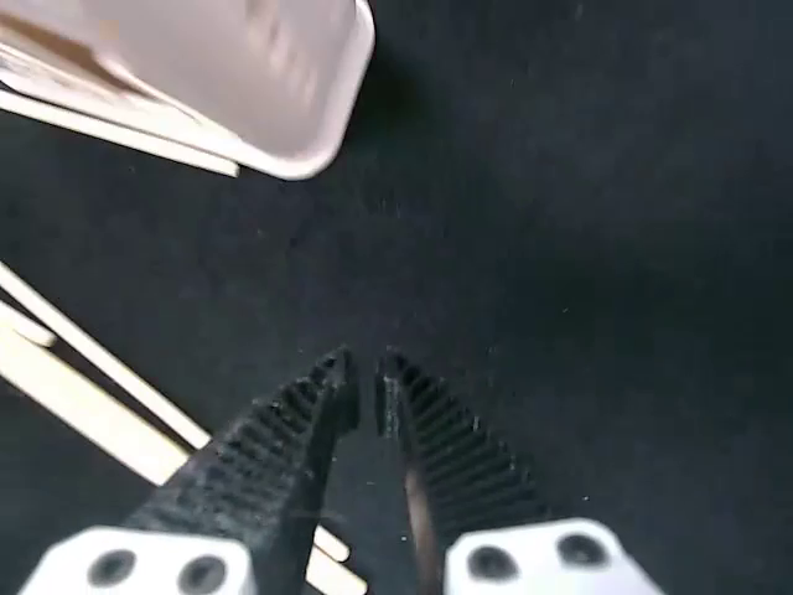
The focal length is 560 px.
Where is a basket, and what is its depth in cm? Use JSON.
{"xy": [279, 87], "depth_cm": 16.5}
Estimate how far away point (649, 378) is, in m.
0.20
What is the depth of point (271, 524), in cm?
8.5
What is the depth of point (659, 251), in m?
0.20
